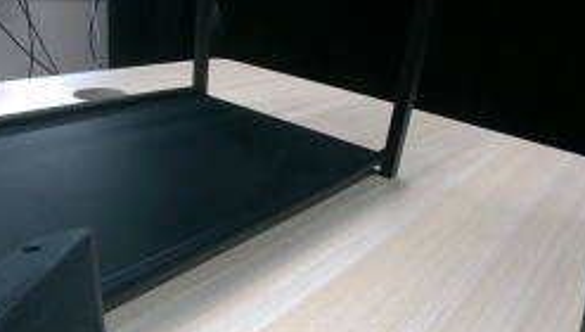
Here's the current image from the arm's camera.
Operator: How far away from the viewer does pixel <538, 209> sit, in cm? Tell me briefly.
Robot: The estimated depth of pixel <538, 209> from the camera is 35.7 cm.
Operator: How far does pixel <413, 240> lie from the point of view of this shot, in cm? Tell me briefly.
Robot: From the viewpoint of this photo, pixel <413, 240> is 29.6 cm away.
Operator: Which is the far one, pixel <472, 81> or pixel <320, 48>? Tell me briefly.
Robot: Of the pair pixel <472, 81> and pixel <320, 48>, the one farther out is pixel <320, 48>.
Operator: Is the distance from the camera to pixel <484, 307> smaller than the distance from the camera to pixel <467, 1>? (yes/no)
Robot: yes
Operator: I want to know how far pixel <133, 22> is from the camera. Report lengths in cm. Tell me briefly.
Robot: The z-distance from the camera to pixel <133, 22> is 142.7 cm.
